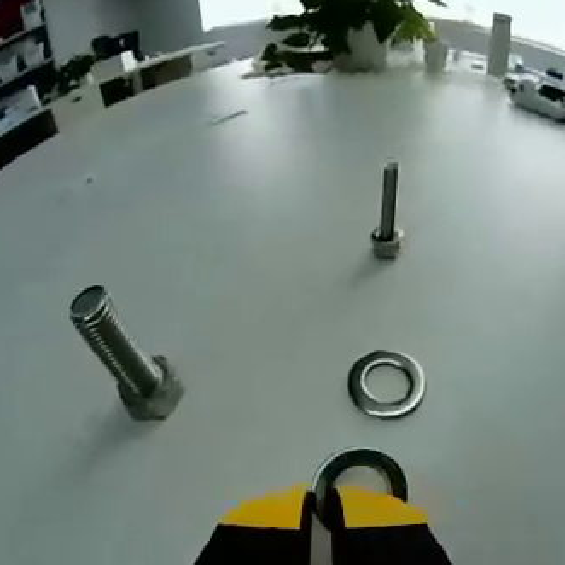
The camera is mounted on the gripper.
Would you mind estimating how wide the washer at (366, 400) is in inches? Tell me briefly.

For the washer at (366, 400), the width is 1.4 inches.

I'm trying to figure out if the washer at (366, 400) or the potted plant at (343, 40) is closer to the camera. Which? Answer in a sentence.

Out of the washer at (366, 400) and the potted plant at (343, 40), closest to the camera is the washer.

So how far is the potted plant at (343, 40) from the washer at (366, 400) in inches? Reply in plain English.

Straight-line distance, the potted plant at (343, 40) to the washer at (366, 400): 29.7 inches.

